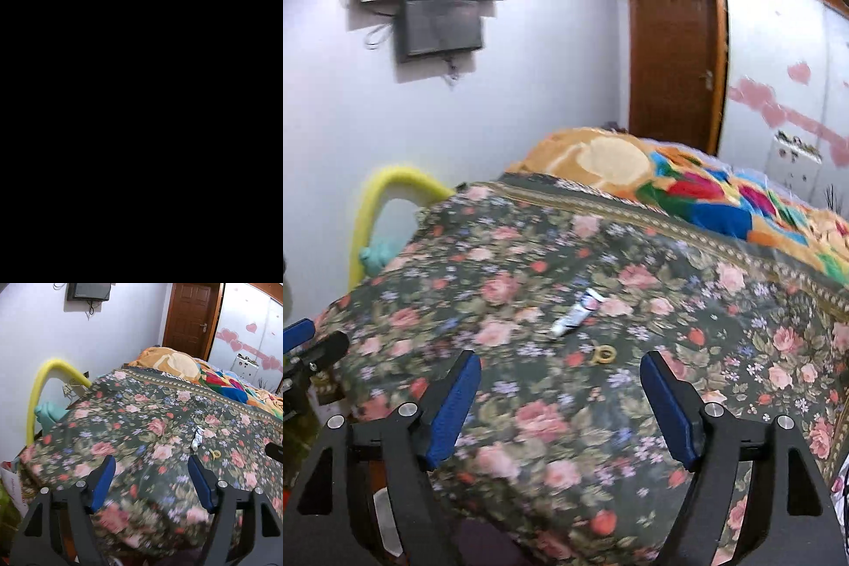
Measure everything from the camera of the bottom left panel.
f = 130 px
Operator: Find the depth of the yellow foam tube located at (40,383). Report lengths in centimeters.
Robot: 65.8
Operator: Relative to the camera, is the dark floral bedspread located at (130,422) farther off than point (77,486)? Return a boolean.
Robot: True
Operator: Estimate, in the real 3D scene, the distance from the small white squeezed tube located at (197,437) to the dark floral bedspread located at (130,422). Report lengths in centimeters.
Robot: 19.9
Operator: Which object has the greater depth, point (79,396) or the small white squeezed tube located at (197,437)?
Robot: point (79,396)
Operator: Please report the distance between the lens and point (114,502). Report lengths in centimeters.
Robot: 20.6
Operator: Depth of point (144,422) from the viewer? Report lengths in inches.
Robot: 15.2
